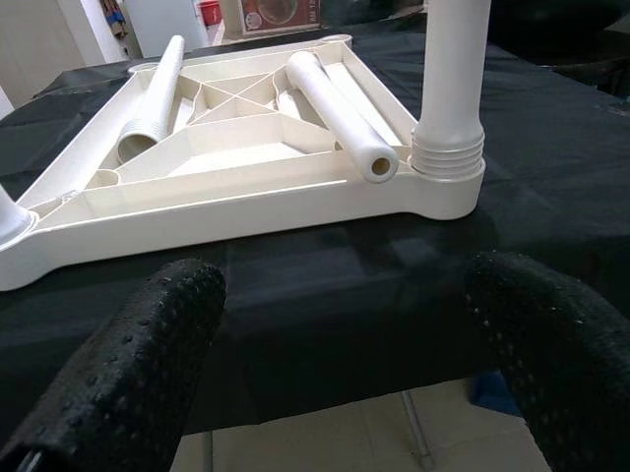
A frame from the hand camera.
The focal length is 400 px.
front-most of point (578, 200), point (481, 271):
point (481, 271)
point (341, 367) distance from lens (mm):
283
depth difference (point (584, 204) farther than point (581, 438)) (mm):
235
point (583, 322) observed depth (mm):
64
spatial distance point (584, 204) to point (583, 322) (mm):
282
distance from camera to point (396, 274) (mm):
262
